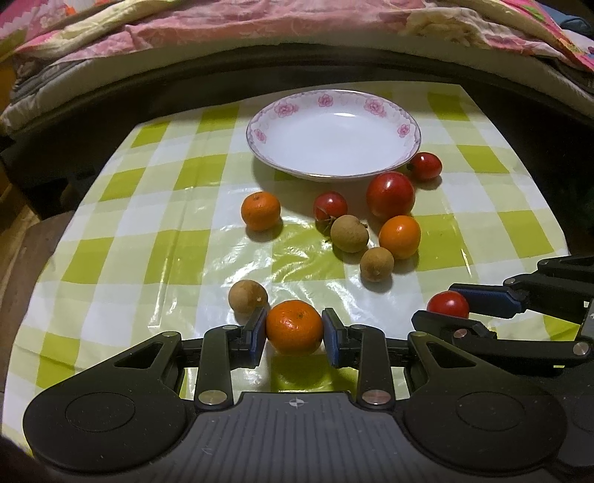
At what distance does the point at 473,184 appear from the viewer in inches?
9.68

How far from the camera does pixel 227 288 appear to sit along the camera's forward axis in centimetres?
20.3

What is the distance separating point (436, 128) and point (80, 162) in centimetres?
67.4

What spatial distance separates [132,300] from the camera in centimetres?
19.8

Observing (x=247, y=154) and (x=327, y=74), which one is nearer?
(x=247, y=154)

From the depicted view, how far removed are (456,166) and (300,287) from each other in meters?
0.221

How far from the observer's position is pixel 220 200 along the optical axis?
0.257 m

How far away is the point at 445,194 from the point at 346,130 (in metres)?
0.133

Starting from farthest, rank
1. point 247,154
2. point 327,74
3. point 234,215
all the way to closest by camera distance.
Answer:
point 327,74, point 247,154, point 234,215

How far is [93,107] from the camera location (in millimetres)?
353

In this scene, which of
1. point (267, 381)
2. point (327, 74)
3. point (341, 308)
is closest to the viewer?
point (267, 381)

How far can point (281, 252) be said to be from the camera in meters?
0.220

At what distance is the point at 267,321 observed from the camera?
0.141 meters

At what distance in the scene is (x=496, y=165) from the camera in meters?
0.260

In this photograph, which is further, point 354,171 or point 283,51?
point 283,51

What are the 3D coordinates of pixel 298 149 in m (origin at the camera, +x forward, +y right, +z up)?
(0.280, 0.001, 0.107)

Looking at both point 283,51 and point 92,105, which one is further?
point 92,105

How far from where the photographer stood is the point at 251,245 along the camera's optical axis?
0.226 metres

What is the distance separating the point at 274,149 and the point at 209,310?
17.8 cm

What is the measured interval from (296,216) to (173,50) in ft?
1.081

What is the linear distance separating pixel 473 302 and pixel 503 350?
6.6 cm

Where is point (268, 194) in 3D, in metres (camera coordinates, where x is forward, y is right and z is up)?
(0.223, -0.023, 0.046)

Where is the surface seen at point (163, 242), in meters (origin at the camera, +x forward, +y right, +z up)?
(0.231, -0.121, 0.008)
